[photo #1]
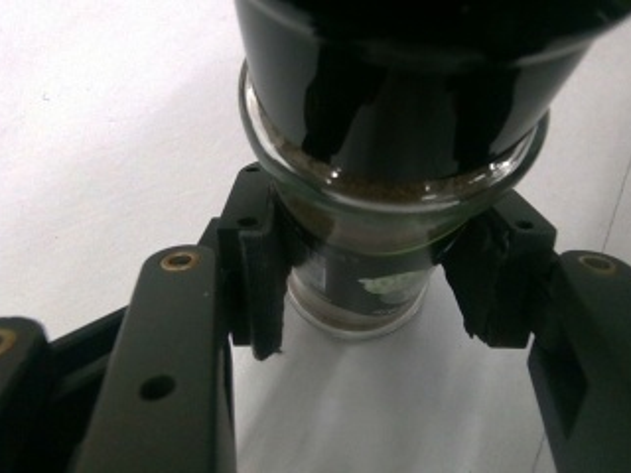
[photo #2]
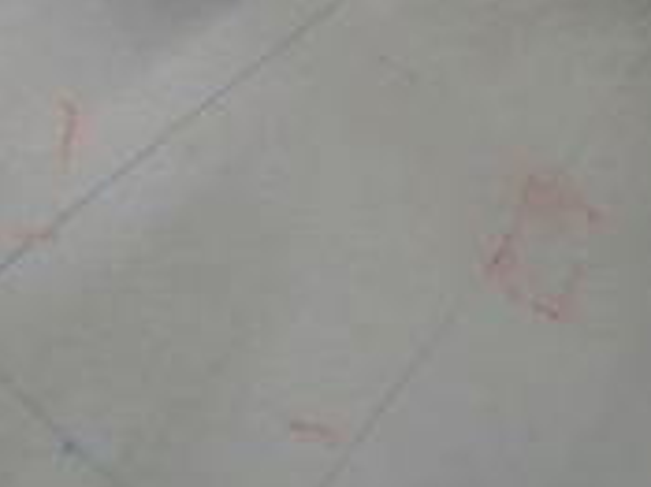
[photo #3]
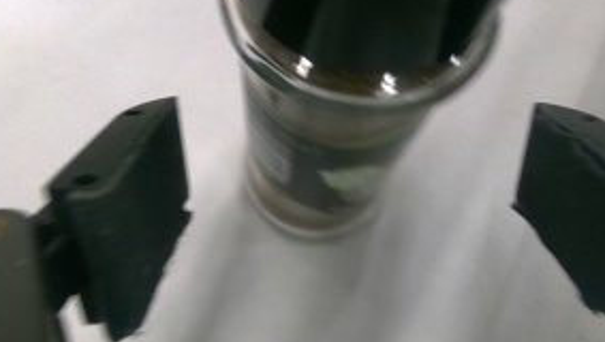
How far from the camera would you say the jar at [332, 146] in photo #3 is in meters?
0.076
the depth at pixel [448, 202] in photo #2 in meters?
0.242
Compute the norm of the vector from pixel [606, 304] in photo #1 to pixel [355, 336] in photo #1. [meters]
0.077
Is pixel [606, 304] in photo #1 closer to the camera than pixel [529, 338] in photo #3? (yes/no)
yes
